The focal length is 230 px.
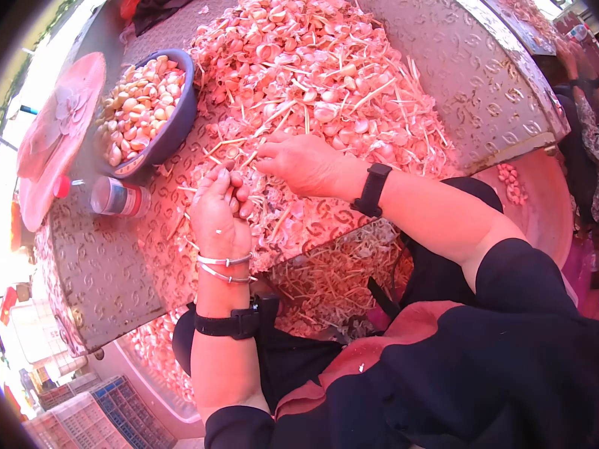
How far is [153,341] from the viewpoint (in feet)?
1.623

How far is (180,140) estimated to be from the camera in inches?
15.51

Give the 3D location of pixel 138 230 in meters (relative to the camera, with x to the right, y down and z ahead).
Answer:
(-0.350, 0.010, 0.409)

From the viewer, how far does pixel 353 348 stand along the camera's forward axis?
29.1 centimetres

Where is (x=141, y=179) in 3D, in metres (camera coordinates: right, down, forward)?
(-0.349, -0.101, 0.415)

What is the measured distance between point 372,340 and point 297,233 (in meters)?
0.196

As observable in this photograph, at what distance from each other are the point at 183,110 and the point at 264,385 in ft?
1.509

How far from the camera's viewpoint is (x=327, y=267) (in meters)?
0.652

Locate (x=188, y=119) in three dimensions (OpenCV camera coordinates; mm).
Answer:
(-215, -203, 374)

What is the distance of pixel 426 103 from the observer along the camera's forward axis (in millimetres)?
325

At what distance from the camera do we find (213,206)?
231mm

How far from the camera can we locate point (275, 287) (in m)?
0.708

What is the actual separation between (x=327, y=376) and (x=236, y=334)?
14.9 centimetres

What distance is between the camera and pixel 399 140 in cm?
33.0

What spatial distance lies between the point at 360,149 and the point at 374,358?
31.2 centimetres

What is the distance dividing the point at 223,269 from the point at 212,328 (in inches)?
2.70

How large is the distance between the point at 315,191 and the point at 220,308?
18.0 cm

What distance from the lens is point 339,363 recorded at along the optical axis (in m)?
0.300
